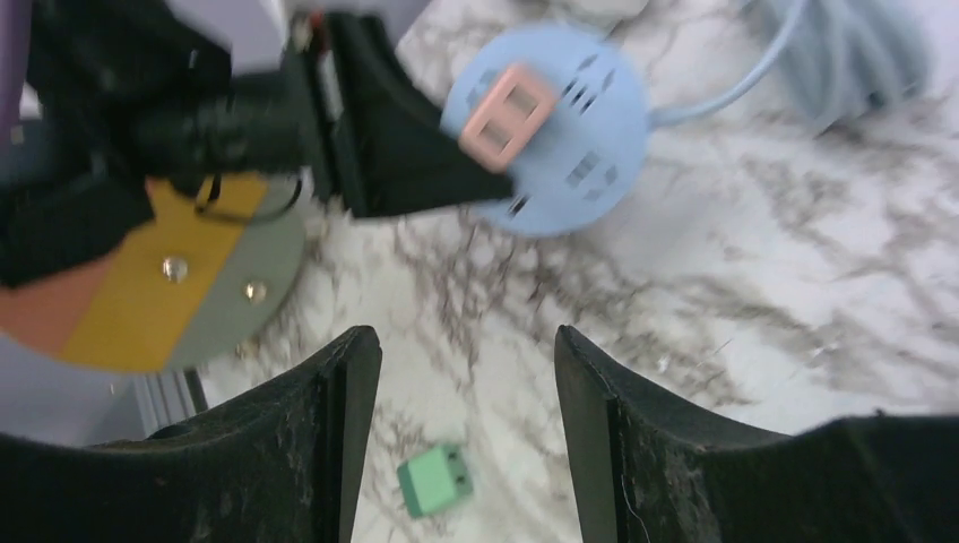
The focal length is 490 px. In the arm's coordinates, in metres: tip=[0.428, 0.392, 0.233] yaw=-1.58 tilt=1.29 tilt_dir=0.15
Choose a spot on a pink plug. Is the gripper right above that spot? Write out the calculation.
Pink plug: at (510, 113)
Spot straight below the gripper: (635, 406)
Offset right in the image ≈ 0.005 m, ignoring height (the point only appears left of the landing spot because of the viewpoint)
Offset up in the image ≈ 0.101 m
Image right, in the arm's axes = (cos(yaw), sin(yaw)) = (cos(-1.58), sin(-1.58)) = (-0.009, -1.000)
Image up, in the arm's axes = (-sin(yaw), cos(yaw)) = (1.000, -0.009)
Move = offset right × image right + offset up × image up = 0.005 × (-0.009, -1.000) + 0.101 × (1.000, -0.009) = (0.101, -0.006) m
Target = tip + move = (0.428, 0.392) + (0.101, -0.006) = (0.529, 0.386) m
Length of the move = √(0.101² + (-0.006)²) = 0.101 m
Lined up (within 0.02 m)? 0.101 ≥ 0.02, so no
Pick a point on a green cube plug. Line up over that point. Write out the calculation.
Green cube plug: at (434, 477)
Spot straight below the gripper: (635, 406)
Offset right in the image ≈ -0.144 m
Offset up in the image ≈ -0.043 m
Image right, in the arm's axes = (cos(yaw), sin(yaw)) = (cos(-1.58), sin(-1.58)) = (-0.009, -1.000)
Image up, in the arm's axes = (-sin(yaw), cos(yaw)) = (1.000, -0.009)
Move = offset right × image right + offset up × image up = -0.144 × (-0.009, -1.000) + (-0.043) × (1.000, -0.009) = (-0.042, 0.144) m
Target = tip + move = (0.428, 0.392) + (-0.042, 0.144) = (0.386, 0.536) m
Length of the move = √((-0.042)² + 0.144²) = 0.150 m
Lined up to begin with (within 0.02 m)? 0.150 ≥ 0.02, so no
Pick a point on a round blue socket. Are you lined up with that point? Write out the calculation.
Round blue socket: at (573, 170)
Spot straight below the gripper: (635, 406)
Offset right in the image ≈ 0.011 m, ignoring height (the point only appears left of the landing spot because of the viewpoint)
Offset up in the image ≈ 0.108 m
Image right, in the arm's axes = (cos(yaw), sin(yaw)) = (cos(-1.58), sin(-1.58)) = (-0.009, -1.000)
Image up, in the arm's axes = (-sin(yaw), cos(yaw)) = (1.000, -0.009)
Move = offset right × image right + offset up × image up = 0.011 × (-0.009, -1.000) + 0.108 × (1.000, -0.009) = (0.108, -0.012) m
Target = tip + move = (0.428, 0.392) + (0.108, -0.012) = (0.536, 0.380) m
Length of the move = √(0.108² + (-0.012)²) = 0.109 m
Lined up (within 0.02 m)? 0.109 ≥ 0.02, so no
